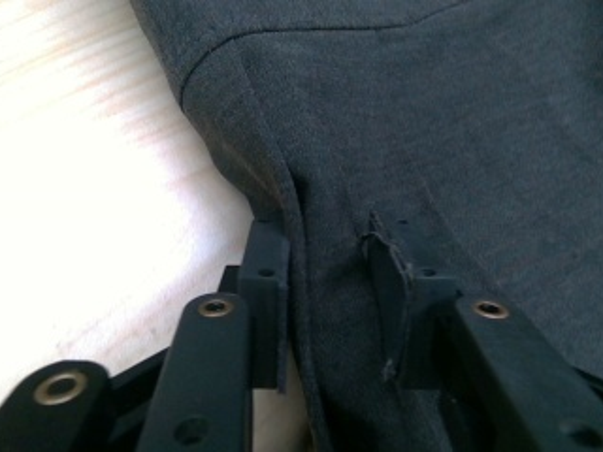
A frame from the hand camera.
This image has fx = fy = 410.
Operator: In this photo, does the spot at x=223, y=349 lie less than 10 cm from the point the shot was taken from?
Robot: Yes
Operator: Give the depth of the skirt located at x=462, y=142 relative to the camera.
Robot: Roughly 14.7 cm
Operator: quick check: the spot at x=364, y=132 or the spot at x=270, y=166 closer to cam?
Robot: The spot at x=270, y=166
